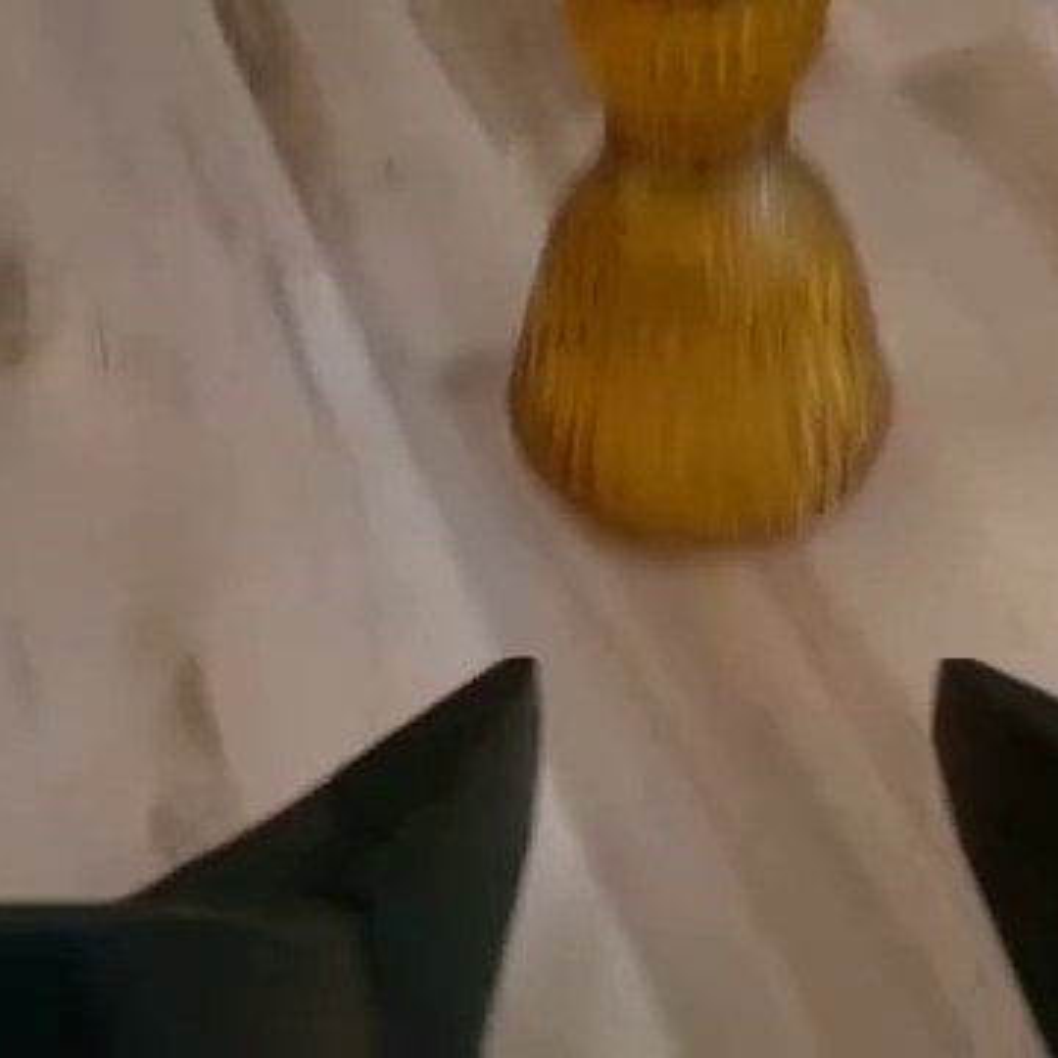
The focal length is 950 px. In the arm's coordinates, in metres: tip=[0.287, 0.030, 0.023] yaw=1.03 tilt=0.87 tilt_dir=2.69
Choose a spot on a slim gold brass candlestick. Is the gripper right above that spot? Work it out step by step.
Slim gold brass candlestick: pixel (700, 380)
Going straight down, the gripper lands at: (755, 799)
Offset right in the image: about -0.005 m
Offset up in the image: about 0.055 m
Image right, in the arm's axes = (cos(yaw), sin(yaw)) = (cos(1.03), sin(1.03)) = (0.515, 0.857)
Image up, in the arm's axes = (-sin(yaw), cos(yaw)) = (-0.857, 0.515)
Move = offset right * image right + offset up * image up = -0.005 * (0.515, 0.857) + 0.055 * (-0.857, 0.515) = (-0.050, 0.024) m
New position = tip + move = (0.287, 0.030) + (-0.050, 0.024) = (0.237, 0.054) m
Distance to move = sqrt((-0.050)^2 + 0.024^2) = 0.055 m
Lined up (within 0.02 m)? 0.055 >= 0.02, so no
